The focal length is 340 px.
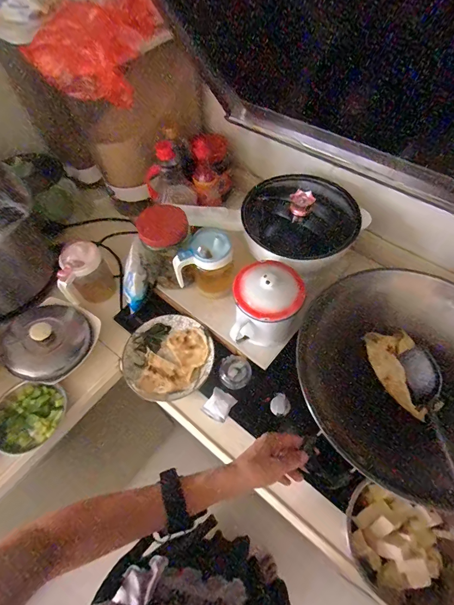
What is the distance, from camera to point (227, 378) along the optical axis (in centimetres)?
66.0

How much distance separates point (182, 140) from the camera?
729mm

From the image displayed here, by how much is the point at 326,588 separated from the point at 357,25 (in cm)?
146.6

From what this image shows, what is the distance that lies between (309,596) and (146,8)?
1578 mm

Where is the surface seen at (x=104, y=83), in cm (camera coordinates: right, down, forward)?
(-22.8, -40.9, 62.8)

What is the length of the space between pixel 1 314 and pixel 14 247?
0.539 feet

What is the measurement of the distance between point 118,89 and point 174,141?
137 millimetres

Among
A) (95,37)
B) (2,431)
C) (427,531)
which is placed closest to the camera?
(427,531)

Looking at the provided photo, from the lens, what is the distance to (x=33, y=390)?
2.135 feet

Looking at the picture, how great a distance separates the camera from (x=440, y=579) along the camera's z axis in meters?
0.47

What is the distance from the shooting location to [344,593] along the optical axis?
1021 mm

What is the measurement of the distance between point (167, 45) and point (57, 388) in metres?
0.69

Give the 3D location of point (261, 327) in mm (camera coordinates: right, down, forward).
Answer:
(67, 49, 652)

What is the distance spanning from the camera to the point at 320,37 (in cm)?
62.7

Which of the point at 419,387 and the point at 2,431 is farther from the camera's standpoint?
the point at 2,431

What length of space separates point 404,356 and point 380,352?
0.132 feet

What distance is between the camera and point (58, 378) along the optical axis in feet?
2.13

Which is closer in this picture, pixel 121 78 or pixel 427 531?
pixel 427 531

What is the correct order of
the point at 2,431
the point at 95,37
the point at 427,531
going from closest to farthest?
the point at 427,531, the point at 95,37, the point at 2,431

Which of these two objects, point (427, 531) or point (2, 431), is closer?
point (427, 531)

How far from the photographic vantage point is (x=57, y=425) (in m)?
0.63

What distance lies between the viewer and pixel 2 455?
0.60 metres

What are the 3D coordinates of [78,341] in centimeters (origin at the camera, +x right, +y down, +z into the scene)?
(-30.3, 8.0, 68.8)
